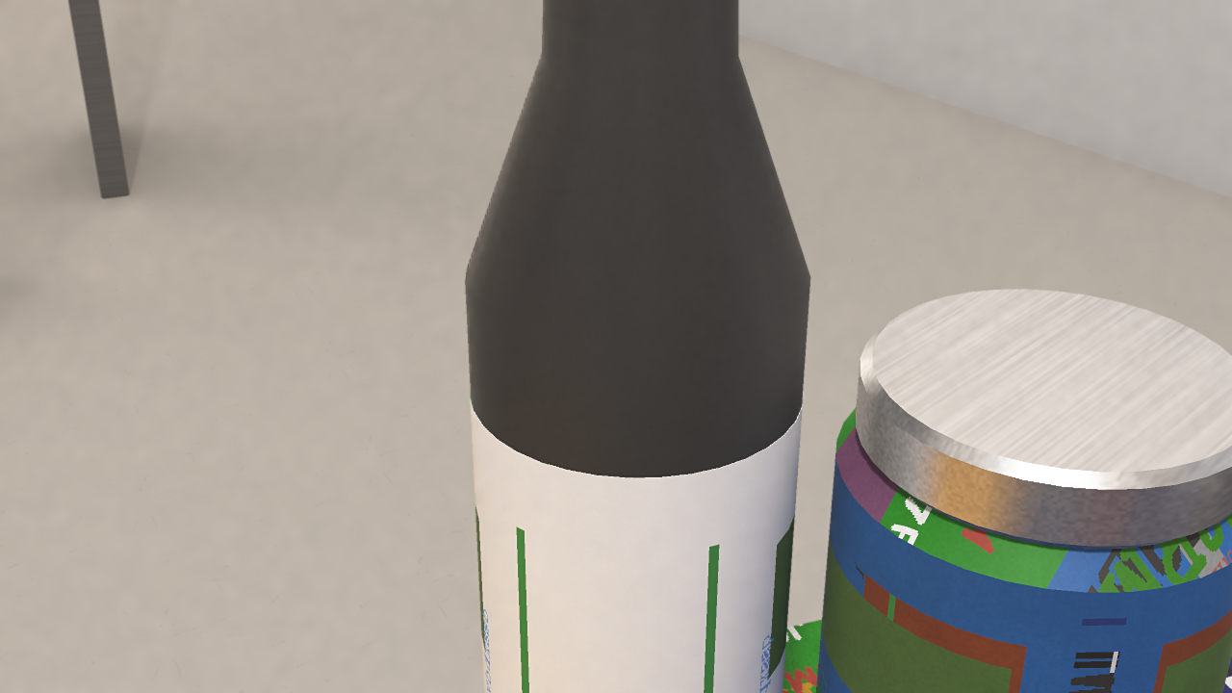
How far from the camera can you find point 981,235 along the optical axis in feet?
8.939

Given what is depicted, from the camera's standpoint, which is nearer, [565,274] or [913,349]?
[565,274]

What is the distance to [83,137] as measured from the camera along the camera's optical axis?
315.2 centimetres

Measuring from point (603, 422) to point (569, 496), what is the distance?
1.7cm

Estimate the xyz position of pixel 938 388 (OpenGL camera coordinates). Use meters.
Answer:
(0.056, -0.007, -0.268)

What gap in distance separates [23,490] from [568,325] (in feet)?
6.309

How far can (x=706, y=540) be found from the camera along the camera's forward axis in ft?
0.853

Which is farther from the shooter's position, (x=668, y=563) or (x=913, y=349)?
(x=913, y=349)

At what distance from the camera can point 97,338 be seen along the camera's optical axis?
7.777 feet

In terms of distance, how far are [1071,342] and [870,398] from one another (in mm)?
43

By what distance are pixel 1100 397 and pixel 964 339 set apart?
29 millimetres

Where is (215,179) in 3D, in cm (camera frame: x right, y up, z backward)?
(-77.2, 32.2, -294.9)

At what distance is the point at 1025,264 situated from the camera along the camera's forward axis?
261.8 cm

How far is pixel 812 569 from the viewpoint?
1.849 metres

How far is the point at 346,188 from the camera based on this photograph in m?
2.912

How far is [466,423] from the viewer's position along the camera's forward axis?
7.050 ft

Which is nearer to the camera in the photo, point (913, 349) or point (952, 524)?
point (952, 524)

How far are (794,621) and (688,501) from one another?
1546mm

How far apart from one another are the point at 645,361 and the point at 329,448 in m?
1.895

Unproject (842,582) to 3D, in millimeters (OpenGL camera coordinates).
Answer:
(42, -44, -284)

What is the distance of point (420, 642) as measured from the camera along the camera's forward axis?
5.662 ft
